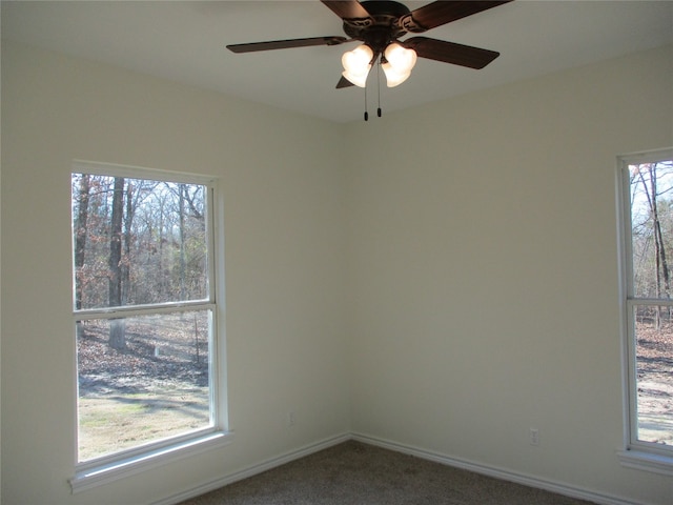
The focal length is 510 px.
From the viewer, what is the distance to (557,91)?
3332 millimetres

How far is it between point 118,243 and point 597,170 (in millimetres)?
2991

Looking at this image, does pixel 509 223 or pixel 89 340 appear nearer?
pixel 89 340

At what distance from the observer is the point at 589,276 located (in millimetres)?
3209

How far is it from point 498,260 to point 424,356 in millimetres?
961

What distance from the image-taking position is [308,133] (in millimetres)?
4250

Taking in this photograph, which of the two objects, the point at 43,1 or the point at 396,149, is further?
the point at 396,149

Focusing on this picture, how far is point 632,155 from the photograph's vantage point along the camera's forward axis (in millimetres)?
3121

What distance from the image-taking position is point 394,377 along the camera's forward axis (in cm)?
418

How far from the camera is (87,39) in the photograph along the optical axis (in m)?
2.71

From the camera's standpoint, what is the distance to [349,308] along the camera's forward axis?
14.8 feet

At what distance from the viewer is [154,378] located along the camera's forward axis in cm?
331

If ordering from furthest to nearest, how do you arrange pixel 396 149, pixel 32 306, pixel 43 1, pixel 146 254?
pixel 396 149 → pixel 146 254 → pixel 32 306 → pixel 43 1

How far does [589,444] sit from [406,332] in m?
1.47

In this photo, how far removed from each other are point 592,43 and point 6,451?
150 inches

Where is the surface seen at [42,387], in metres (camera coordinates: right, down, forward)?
(-1.58, 0.73, 2.76)

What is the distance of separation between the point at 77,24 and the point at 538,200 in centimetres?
288

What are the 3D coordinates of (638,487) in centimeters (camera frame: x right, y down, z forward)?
(177, 138, 301)

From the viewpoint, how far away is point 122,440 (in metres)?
3.12

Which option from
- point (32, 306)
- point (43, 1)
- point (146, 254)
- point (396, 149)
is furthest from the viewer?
point (396, 149)

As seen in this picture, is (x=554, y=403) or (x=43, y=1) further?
(x=554, y=403)

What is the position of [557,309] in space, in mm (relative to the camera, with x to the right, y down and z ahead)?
(1436, 372, 3336)

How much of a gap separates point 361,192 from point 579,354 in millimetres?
2120
